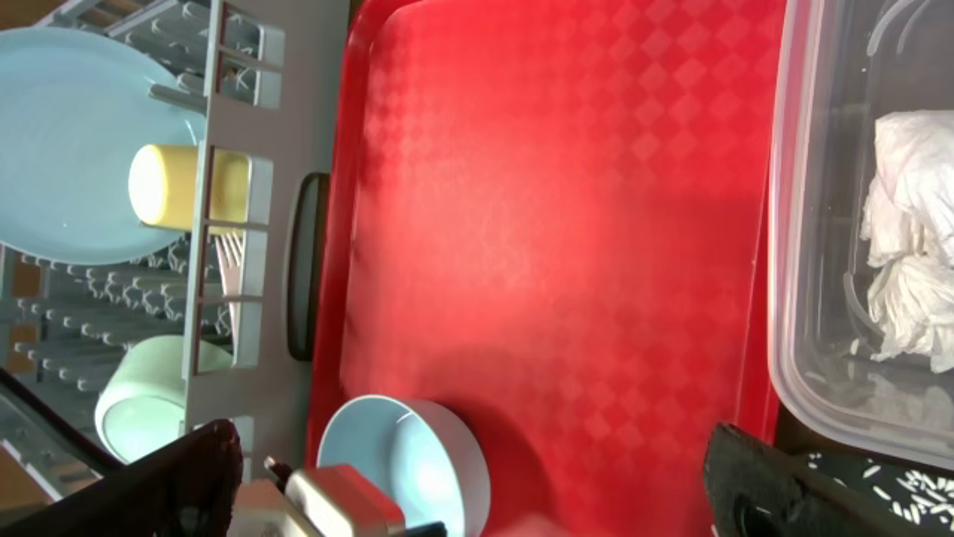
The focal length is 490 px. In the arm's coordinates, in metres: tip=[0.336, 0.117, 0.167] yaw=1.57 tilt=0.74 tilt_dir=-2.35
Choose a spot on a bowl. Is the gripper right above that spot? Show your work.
Bowl: at (403, 446)
Spot straight below the gripper: (663, 356)
Gap right in the image ≈ -0.167 m
Gap up in the image ≈ -0.071 m
Image right, in the arm's axes = (cos(yaw), sin(yaw)) = (cos(1.57), sin(1.57)) = (0.001, 1.000)
Image up, in the arm's axes = (-sin(yaw), cos(yaw)) = (-1.000, 0.001)
Move = gap right · image right + gap up · image up = -0.167 · (0.001, 1.000) + (-0.071) · (-1.000, 0.001) = (0.071, -0.167) m
New position = tip + move = (0.336, 0.117) + (0.071, -0.167) = (0.407, -0.050) m
Length of the move = √(0.071² + (-0.167)²) = 0.181 m
Lined up (within 0.02 m)? 0.181 ≥ 0.02, so no
